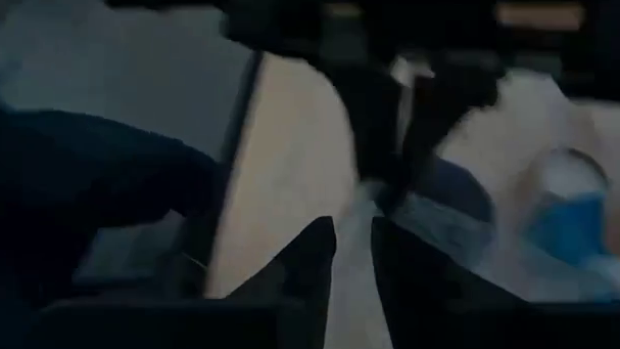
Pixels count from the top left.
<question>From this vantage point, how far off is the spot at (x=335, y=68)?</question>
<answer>approx. 14.1 cm</answer>
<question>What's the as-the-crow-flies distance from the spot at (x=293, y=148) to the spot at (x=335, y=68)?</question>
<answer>approx. 22.0 cm</answer>
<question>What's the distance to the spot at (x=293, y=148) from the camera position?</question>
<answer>approx. 35.8 cm</answer>
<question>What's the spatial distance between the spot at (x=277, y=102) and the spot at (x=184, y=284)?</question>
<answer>approx. 22.5 cm</answer>
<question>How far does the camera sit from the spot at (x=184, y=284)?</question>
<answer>approx. 26.4 cm</answer>
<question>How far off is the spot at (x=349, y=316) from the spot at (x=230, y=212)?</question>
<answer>approx. 14.6 cm</answer>
